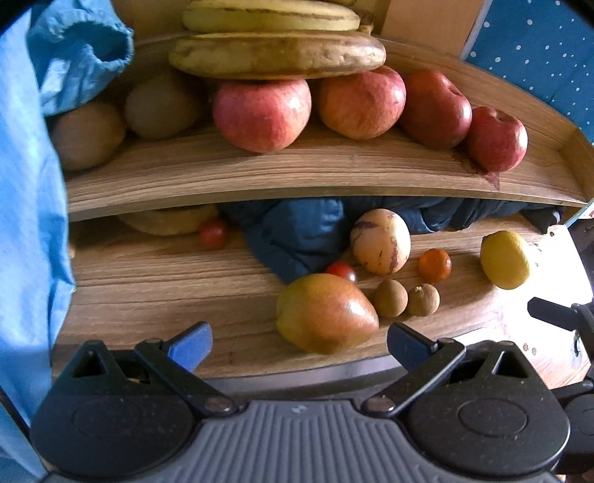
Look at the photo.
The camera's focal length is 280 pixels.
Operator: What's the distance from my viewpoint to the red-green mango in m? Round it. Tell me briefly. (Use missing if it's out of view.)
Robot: Close to 0.16 meters.
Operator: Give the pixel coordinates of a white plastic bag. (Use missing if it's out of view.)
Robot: missing
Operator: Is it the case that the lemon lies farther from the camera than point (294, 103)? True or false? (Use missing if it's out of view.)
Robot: true
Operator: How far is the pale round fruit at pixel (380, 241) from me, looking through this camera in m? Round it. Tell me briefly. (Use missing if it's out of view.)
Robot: About 0.19 meters from the camera.
